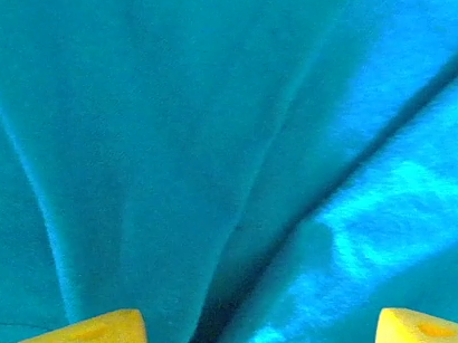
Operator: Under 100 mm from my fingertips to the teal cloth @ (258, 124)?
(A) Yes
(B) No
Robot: (A) Yes
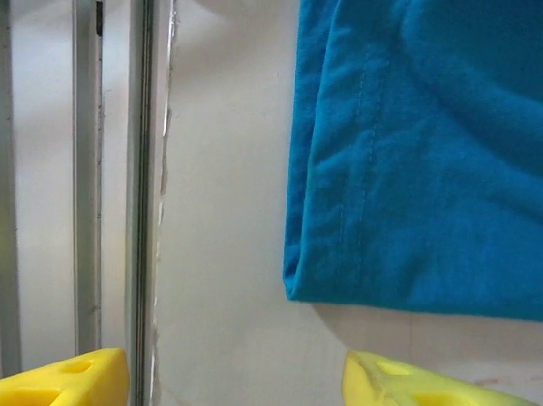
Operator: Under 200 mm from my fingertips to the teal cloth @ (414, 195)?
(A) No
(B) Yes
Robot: (B) Yes
